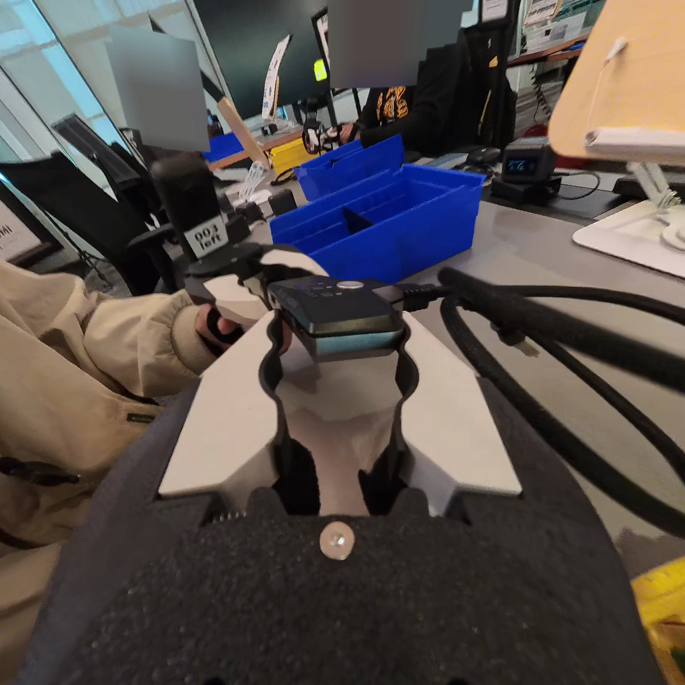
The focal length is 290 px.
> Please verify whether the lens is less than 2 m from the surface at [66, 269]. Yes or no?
no
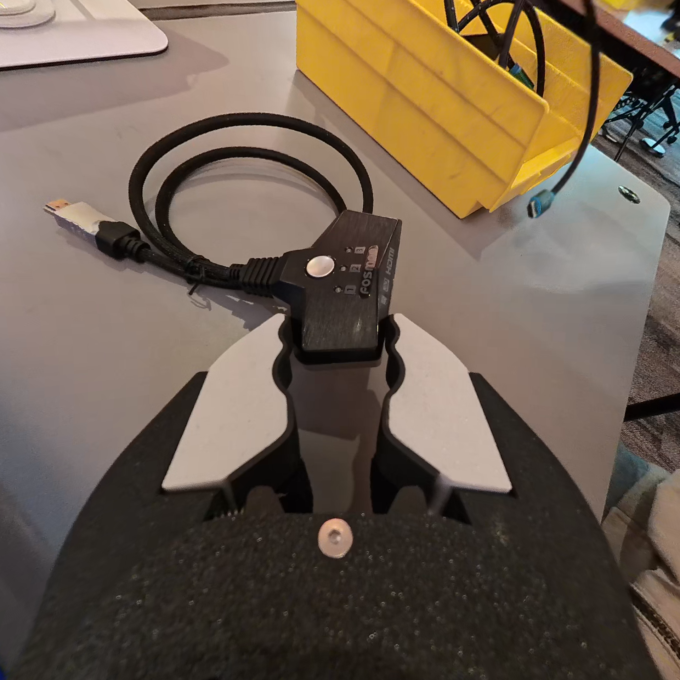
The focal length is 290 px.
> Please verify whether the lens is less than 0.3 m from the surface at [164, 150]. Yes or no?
yes
